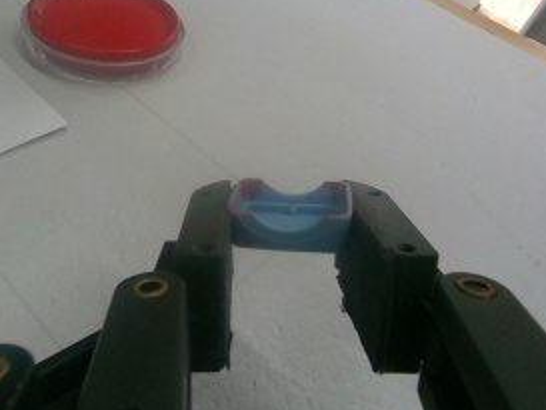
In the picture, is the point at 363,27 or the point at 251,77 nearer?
the point at 251,77

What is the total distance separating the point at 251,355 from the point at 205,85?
0.142 meters

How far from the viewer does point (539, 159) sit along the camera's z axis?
255mm

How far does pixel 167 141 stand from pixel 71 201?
0.051m

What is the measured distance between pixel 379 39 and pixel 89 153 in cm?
22.2

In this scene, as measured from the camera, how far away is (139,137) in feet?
0.611

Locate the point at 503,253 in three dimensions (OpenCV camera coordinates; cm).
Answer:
(10.1, 2.1, 19.7)

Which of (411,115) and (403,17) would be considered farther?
(403,17)

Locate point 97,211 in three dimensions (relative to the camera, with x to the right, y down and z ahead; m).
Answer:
(-0.065, 0.002, 0.157)

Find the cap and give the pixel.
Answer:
(289, 217)

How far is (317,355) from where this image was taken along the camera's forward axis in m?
0.143

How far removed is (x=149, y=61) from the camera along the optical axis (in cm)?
20.6

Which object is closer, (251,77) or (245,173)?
(245,173)

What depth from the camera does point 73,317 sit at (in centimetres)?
13.0

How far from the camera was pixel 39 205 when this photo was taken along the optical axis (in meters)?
0.152

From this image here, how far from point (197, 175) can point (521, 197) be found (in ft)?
0.540

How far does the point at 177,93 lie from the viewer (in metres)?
0.213

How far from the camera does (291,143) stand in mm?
209
